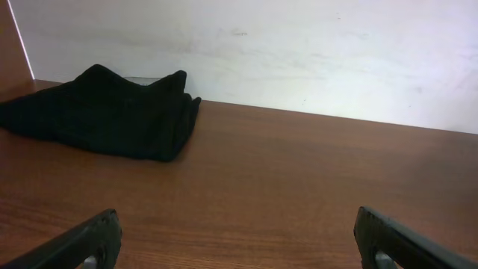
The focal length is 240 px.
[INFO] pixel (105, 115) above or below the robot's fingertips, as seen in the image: above
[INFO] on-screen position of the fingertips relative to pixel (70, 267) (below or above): above
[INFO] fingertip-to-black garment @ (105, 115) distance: 44.2 cm
